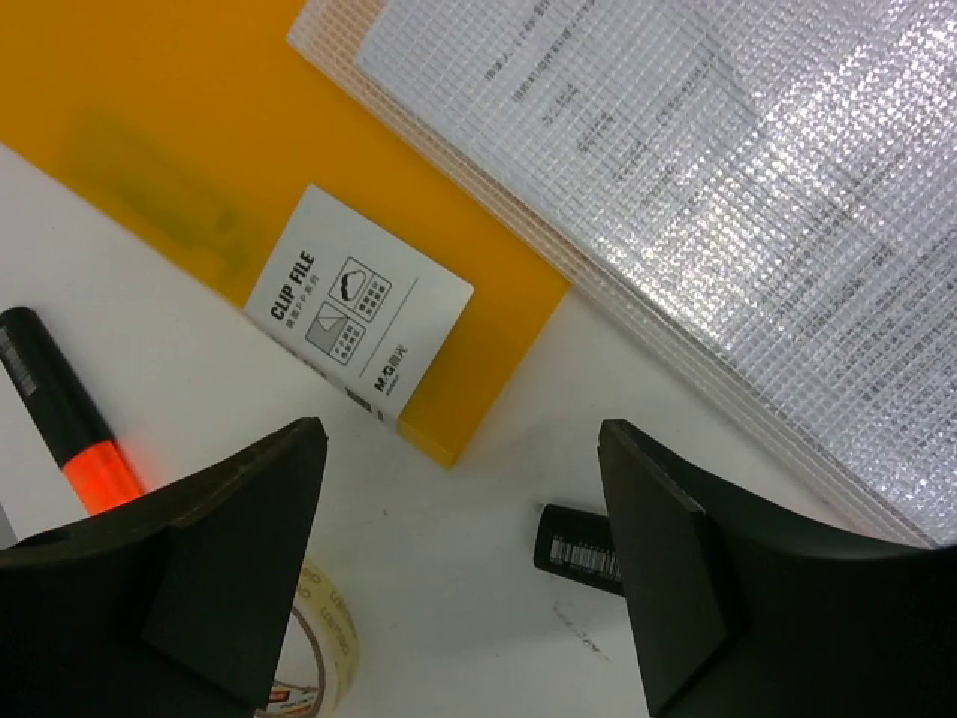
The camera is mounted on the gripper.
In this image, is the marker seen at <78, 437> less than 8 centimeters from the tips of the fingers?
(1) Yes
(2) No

(2)

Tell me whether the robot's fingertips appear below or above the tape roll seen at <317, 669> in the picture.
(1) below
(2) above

(2)

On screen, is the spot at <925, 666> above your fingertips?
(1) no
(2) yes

(1)

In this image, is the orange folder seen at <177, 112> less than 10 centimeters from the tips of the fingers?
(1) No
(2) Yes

(1)

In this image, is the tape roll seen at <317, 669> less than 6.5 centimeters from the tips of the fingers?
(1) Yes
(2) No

(2)

